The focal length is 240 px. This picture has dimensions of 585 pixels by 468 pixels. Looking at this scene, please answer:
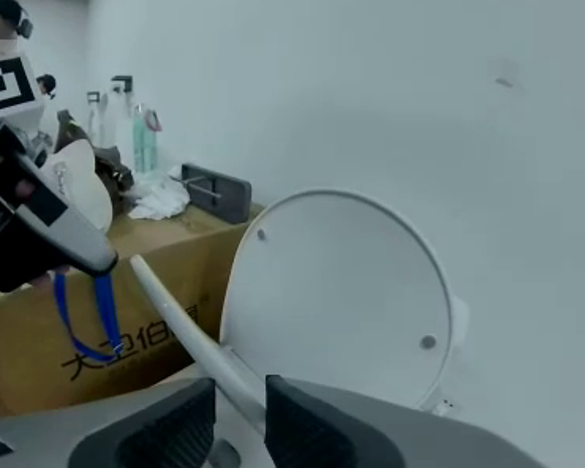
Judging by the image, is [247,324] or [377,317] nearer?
[377,317]

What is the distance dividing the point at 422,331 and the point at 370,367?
0.294 ft

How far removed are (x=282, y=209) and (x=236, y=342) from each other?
1.019 feet

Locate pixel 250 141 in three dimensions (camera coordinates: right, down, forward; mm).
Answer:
(-116, -275, 683)

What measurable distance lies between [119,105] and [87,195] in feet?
5.050

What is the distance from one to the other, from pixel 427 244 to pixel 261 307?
0.284 metres

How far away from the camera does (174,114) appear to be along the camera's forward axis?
36.05 inches

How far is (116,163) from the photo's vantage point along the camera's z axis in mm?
466

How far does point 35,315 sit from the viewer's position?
24.3 centimetres

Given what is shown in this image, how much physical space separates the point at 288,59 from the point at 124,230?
0.578m

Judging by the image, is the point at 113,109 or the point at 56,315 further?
the point at 113,109

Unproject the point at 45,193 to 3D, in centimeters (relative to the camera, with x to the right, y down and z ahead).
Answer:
(-15.9, -3.2, 10.5)

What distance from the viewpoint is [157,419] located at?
56mm

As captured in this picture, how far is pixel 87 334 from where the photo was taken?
1.104 feet

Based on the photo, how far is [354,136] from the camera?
19.62 inches

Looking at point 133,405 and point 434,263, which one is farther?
point 434,263

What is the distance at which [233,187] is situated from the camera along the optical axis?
0.590 meters

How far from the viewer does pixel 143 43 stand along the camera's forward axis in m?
1.003

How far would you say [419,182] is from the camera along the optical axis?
0.439 metres

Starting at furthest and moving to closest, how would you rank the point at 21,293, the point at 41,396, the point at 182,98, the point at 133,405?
the point at 182,98, the point at 41,396, the point at 21,293, the point at 133,405

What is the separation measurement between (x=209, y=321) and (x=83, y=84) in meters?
3.421

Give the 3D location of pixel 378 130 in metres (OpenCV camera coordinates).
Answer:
(0.175, -0.204, 0.465)

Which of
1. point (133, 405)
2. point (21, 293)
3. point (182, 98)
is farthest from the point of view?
point (182, 98)
